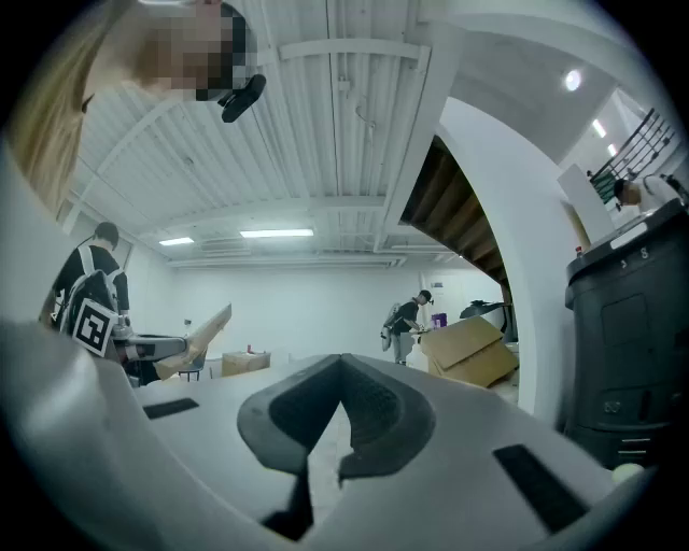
**Question:** Is pixel (311, 245) less than 2.6 m from the camera?
**Answer:** Nope

**Question:** Distance from camera: which is greater, pixel (460, 194) or pixel (233, 371)?
**Answer:** Looking at pixel (460, 194) and pixel (233, 371), the one further back is pixel (233, 371).

**Question:** Order pixel (384, 354) and pixel (277, 177) by distance to the camera: which is closest?
**Answer:** Out of pixel (384, 354) and pixel (277, 177), closest to the camera is pixel (277, 177).

**Question:** Distance between pixel (277, 177) and pixel (320, 207) please
(Unit: m)
**Answer:** Measured in 3D, the distance from pixel (277, 177) to pixel (320, 207) is 0.69 m.

**Question:** What's the depth to pixel (320, 207) (m)?
**Answer:** Measured from the camera, pixel (320, 207) is 2.10 m away.

**Question:** Is pixel (255, 252) less than 1.6 m out from the lens?
**Answer:** Nope

**Question:** How far does pixel (384, 354) sit from pixel (255, 252) (m)?
**Answer:** The estimated distance from pixel (384, 354) to pixel (255, 252) is 3.51 m.

